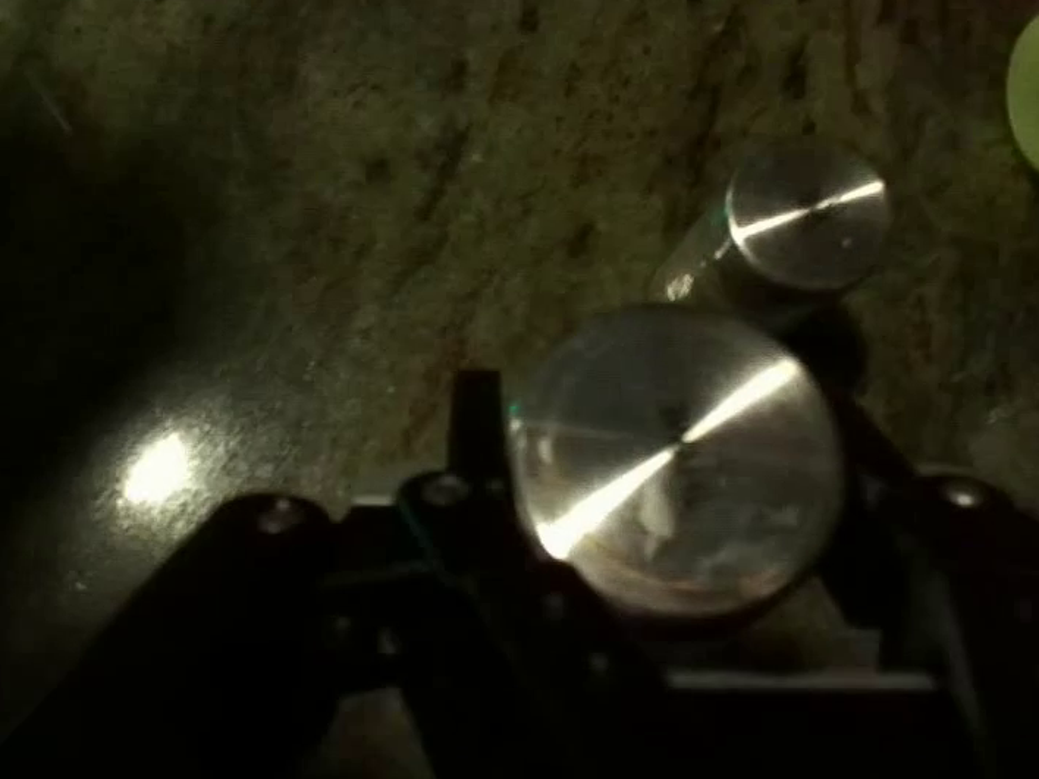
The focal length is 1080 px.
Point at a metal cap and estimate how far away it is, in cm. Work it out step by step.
Location: (680, 468)
Endpoints: (544, 362), (815, 561)
Apparent size = √((815 - 544)² + (561 - 362)²) = 336 px
Physical size ≈ 4.3 cm
Distance from the camera = focal length × physical size / apparent size = 1080 × 4.3 / 336 = 13.8 cm
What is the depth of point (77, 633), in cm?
32.2
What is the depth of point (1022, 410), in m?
0.362
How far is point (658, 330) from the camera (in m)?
0.152
